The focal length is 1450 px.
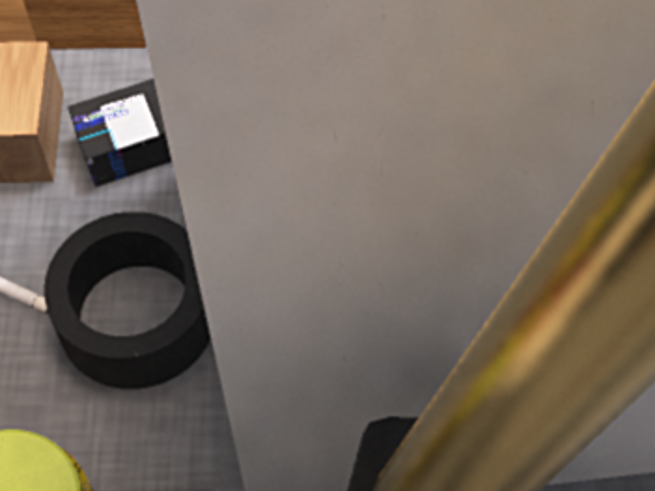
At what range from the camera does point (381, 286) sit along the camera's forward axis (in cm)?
65.2

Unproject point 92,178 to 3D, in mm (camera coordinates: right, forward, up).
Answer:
(-164, 1010, 47)

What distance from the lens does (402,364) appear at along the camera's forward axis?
72.7 cm

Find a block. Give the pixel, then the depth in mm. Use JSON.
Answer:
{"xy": [17, 112], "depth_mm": 982}

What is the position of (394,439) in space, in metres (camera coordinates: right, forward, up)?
(0.031, 0.683, -0.091)

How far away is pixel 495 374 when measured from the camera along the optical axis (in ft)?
1.603

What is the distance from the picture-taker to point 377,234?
611mm

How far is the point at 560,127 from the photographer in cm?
55.6

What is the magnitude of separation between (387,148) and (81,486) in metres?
0.308

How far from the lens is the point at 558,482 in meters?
0.905

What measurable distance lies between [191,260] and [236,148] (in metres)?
0.400

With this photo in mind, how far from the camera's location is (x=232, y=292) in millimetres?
641

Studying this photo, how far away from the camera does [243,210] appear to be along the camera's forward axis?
582 mm
